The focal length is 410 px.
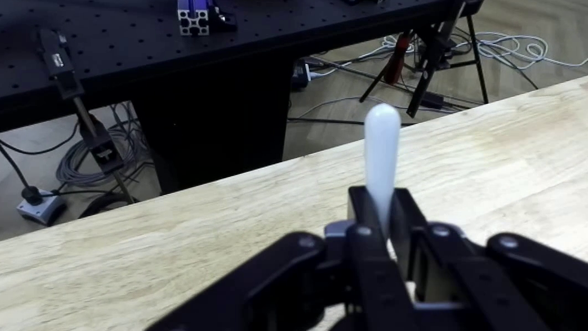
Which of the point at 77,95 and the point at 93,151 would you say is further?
the point at 93,151

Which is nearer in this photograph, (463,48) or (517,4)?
(463,48)

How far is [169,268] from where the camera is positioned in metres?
0.36

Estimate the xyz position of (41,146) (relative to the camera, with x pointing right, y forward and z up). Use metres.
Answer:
(-0.774, 1.279, 0.059)

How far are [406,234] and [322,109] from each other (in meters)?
1.38

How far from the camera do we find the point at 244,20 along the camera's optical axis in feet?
1.58

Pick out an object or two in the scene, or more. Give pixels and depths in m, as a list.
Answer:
- slender spoon (381, 166): 0.157 m

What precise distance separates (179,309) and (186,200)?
321mm

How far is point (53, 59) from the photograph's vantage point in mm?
365

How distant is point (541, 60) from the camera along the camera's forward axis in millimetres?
1827

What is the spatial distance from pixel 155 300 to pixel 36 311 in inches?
3.49

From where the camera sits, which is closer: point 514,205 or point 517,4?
point 514,205

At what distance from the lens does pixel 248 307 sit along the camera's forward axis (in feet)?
0.31

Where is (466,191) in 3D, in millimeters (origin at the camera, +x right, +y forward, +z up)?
(192, 445, -29)

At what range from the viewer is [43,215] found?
1.09 meters

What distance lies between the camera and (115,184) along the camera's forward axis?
1.21 meters

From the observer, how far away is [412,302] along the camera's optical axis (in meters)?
0.09

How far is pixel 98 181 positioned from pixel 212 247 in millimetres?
973
